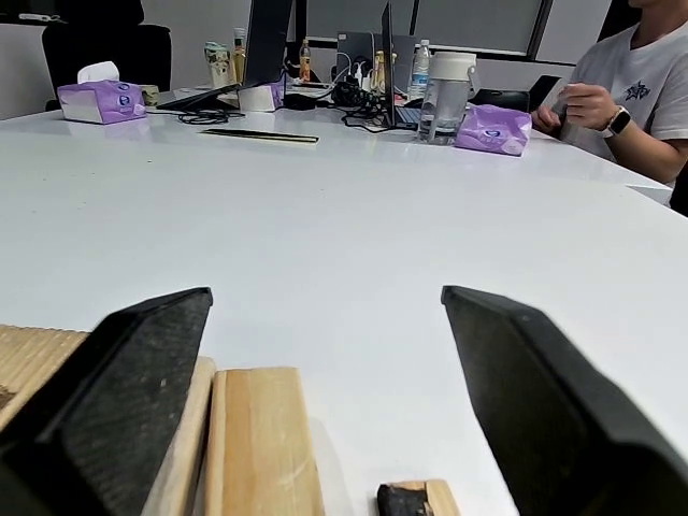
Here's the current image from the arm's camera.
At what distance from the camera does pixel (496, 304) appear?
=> 7.4 cm.
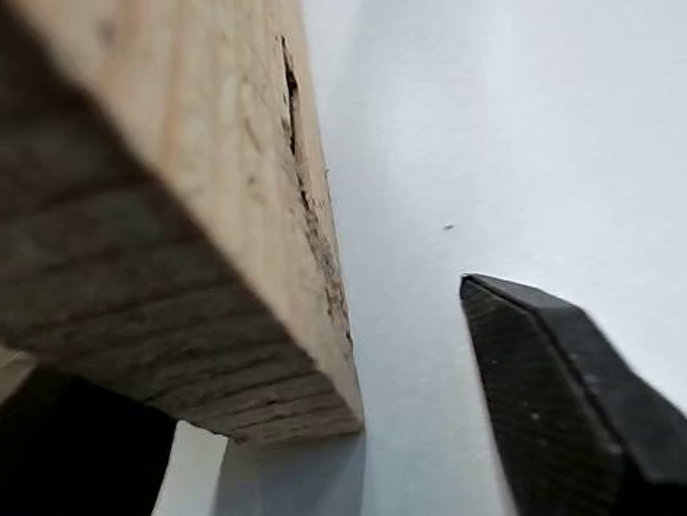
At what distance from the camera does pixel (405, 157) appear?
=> 13.6 cm.
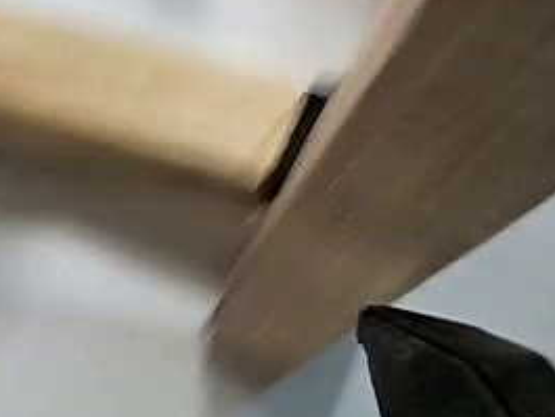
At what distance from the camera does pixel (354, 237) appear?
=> 10.7 cm.
